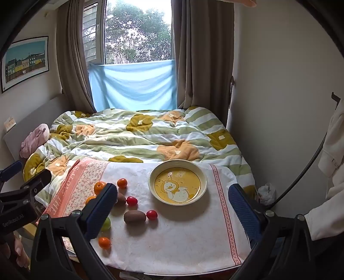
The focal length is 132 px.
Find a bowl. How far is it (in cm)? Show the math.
Location: (204, 180)
Edges: (147, 182), (207, 182)
Apparent size = 207 - 147 = 60 px
Real size: about 19.7 cm
Depth = focal length * real size / apparent size = 132 * 19.7 / 60 = 43.3 cm
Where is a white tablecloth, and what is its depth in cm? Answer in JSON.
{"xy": [182, 237], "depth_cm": 30.2}
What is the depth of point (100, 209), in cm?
7.5
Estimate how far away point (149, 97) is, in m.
1.546
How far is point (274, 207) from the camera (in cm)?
58.3
